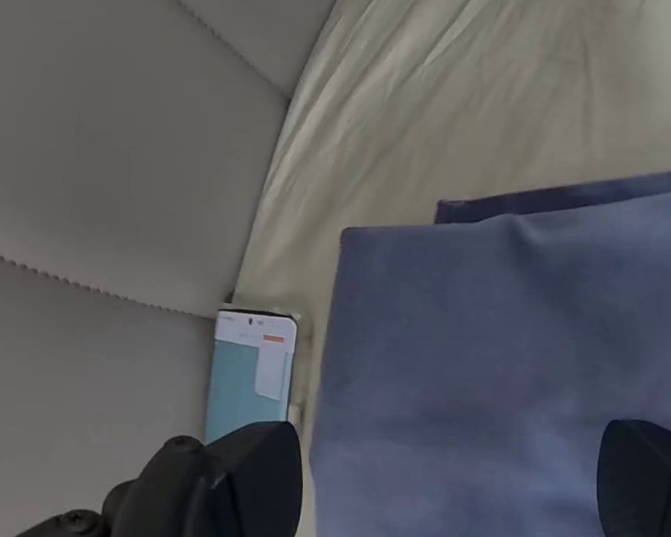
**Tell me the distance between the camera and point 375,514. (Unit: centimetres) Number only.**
17.9

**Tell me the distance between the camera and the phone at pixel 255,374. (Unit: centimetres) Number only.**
22.9

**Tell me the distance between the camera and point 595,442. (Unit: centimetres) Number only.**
13.1

